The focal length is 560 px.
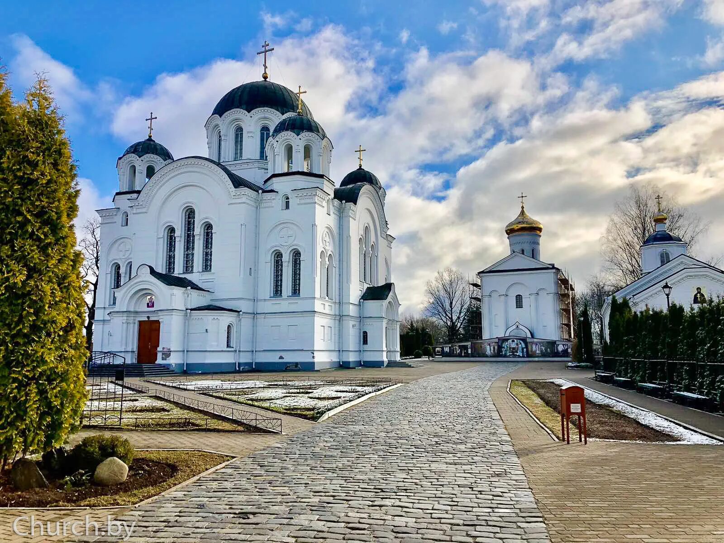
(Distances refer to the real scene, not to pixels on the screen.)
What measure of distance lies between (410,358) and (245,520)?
2257 inches

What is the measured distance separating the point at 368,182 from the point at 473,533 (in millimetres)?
43812

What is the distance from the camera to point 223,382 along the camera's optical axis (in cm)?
2381

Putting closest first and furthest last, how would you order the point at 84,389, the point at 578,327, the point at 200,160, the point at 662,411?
1. the point at 84,389
2. the point at 662,411
3. the point at 200,160
4. the point at 578,327

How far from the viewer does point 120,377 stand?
19.0 meters

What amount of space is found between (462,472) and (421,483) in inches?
32.8

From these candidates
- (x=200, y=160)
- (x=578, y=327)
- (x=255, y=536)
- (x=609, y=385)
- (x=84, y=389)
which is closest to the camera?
(x=255, y=536)

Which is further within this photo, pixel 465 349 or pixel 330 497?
pixel 465 349

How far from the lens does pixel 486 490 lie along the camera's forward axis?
21.9ft

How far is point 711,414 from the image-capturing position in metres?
13.4

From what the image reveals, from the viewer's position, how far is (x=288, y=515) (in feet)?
19.0

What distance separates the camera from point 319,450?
9.20 m

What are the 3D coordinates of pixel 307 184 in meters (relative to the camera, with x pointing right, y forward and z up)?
(-3.49, 35.38, 5.50)

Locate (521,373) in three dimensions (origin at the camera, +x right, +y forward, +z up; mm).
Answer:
(8903, 31094, -5721)

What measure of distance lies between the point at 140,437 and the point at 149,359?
22736mm

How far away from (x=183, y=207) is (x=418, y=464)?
1231 inches

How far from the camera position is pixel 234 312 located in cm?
3309

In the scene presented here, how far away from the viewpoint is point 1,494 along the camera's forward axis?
6.47 meters

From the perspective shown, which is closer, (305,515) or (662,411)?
(305,515)

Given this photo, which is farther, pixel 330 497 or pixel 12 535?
pixel 330 497

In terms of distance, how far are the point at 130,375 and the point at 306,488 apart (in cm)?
2511

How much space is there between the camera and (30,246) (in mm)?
7312

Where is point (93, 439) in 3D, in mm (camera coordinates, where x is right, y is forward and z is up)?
(-3655, 7594, -2292)
